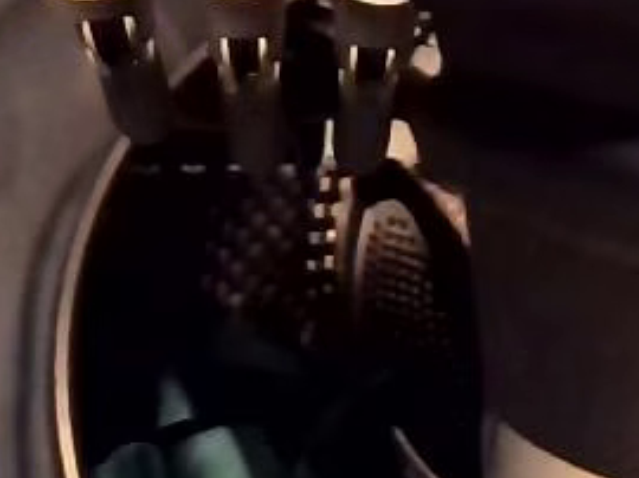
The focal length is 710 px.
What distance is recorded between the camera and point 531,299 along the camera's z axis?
6.2cm

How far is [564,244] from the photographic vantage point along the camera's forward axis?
5.7 cm

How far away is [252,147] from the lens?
13.4 centimetres

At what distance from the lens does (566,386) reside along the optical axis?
62 mm

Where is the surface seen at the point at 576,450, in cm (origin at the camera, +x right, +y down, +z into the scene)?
(2.4, 2.0, 6.4)

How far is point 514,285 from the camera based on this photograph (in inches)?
2.50

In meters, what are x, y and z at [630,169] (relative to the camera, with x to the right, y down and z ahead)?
(0.024, -0.005, 0.053)

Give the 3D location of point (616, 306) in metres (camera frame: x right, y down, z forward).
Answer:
(0.024, 0.005, 0.056)

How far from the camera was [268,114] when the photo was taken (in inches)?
5.08

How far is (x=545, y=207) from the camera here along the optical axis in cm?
5.8

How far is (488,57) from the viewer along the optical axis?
2.49 inches

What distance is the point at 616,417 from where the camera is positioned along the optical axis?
6.0 cm
